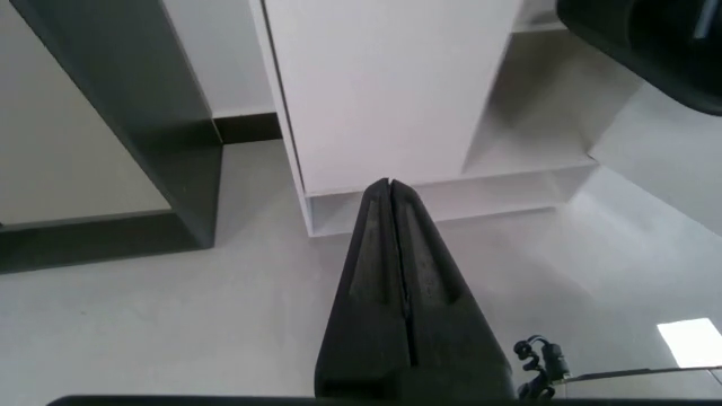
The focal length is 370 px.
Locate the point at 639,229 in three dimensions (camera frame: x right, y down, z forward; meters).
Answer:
(0.523, 0.035, 0.685)

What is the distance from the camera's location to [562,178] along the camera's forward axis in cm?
66.6

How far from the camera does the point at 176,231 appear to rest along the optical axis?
0.597 m

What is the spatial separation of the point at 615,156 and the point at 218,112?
2.271ft

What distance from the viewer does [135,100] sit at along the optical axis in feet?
1.461

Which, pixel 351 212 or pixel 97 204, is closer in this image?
pixel 97 204

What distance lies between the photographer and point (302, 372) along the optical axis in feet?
1.799

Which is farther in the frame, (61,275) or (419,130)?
(61,275)

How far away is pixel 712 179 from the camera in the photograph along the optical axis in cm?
46.8

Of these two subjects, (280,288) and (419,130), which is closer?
(419,130)

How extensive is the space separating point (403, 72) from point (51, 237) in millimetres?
624

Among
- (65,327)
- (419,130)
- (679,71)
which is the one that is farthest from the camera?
(65,327)

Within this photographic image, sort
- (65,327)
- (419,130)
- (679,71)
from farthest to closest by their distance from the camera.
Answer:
(65,327), (419,130), (679,71)

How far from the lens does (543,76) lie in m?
0.663

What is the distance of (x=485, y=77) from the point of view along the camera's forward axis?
41.8 centimetres

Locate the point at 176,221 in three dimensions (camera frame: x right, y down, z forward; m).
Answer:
(-0.281, 0.017, 0.577)

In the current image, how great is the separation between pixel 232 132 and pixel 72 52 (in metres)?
0.430

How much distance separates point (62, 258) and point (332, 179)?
18.89 inches

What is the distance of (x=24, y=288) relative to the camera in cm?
61.7

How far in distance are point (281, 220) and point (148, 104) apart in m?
0.292

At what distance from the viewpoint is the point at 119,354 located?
0.564 meters

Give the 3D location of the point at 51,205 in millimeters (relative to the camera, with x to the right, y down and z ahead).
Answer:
(-408, -6, 493)

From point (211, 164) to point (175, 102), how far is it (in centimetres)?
15.4
